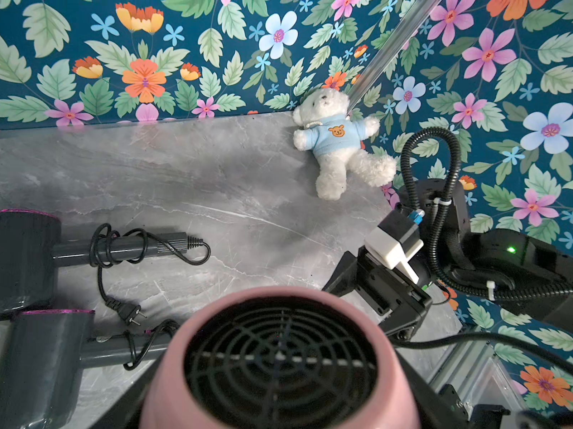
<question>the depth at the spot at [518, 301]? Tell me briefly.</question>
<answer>The camera is separated from the spot at [518, 301] by 25.5 cm.</answer>
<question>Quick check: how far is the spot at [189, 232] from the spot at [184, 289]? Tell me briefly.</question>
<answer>A string stretched from the spot at [189, 232] to the spot at [184, 289] would measure 9.3 cm.</answer>
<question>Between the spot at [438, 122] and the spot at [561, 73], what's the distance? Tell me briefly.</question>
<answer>Measured in 3D, the distance from the spot at [438, 122] to the spot at [561, 73] is 21.5 cm.</answer>
